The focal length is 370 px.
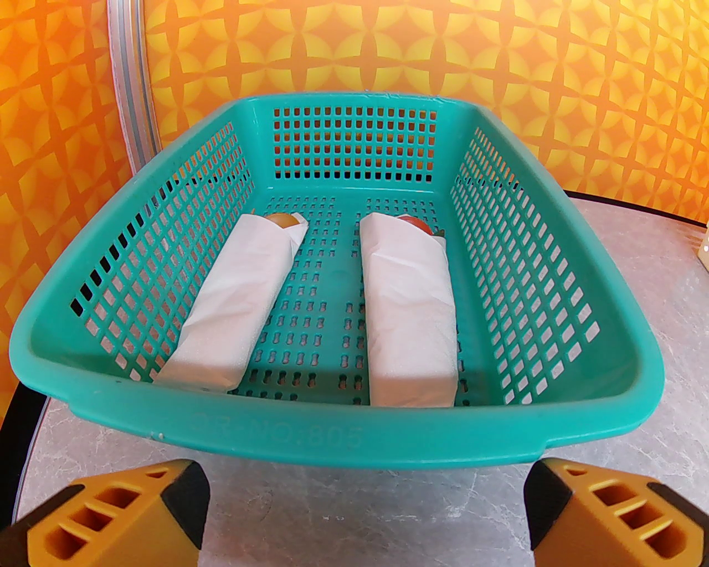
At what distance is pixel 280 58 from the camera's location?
13.38 inches

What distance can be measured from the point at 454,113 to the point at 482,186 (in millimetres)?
110

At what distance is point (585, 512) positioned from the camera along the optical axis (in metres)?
0.056

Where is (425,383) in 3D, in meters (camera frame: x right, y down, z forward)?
(0.034, 0.045, 0.182)

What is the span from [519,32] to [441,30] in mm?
94

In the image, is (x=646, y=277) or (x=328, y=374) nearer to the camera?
(x=328, y=374)

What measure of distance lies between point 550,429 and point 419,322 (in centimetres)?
13.2

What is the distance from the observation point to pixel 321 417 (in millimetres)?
87

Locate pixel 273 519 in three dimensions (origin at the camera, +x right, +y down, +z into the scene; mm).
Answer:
(-41, 111, 155)

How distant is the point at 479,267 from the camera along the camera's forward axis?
0.856 ft

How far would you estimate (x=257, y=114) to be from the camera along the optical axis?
13.34 inches

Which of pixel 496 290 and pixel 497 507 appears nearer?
pixel 497 507

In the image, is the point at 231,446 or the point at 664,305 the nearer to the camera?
the point at 231,446

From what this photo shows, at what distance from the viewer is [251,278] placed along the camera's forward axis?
24.2cm

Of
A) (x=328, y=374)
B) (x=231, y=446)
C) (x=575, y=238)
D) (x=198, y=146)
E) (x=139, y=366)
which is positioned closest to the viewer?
(x=231, y=446)

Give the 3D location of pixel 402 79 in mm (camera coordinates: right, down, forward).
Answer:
(50, -239, 358)

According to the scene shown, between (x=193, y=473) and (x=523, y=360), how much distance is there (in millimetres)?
164

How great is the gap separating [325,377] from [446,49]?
0.358 metres

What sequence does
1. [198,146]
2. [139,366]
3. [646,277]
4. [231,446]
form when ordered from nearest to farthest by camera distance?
[231,446] → [139,366] → [198,146] → [646,277]

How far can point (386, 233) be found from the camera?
0.265 metres

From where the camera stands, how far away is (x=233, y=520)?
15.3 centimetres

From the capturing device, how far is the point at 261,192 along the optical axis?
0.374 metres

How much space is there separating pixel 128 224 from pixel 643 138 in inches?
23.70
